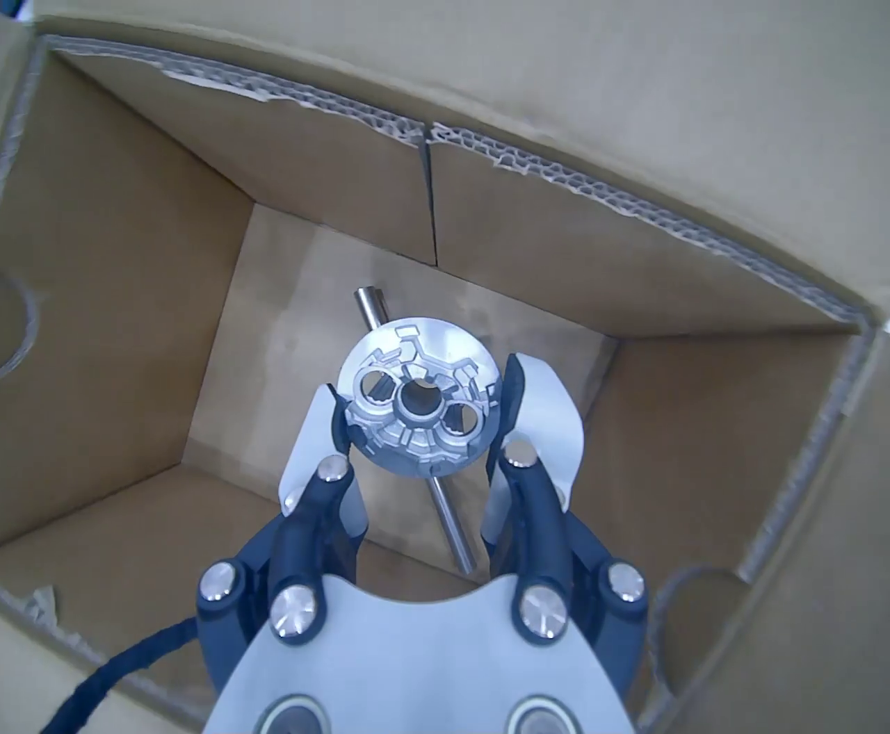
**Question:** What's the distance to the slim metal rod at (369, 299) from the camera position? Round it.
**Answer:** I'd say 24 centimetres.

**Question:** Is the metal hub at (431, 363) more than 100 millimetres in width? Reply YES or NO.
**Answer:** NO

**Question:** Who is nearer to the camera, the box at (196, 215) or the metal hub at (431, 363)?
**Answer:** Closer: the metal hub

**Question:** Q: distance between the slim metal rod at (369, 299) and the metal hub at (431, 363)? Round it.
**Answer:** It comes to 15 centimetres.

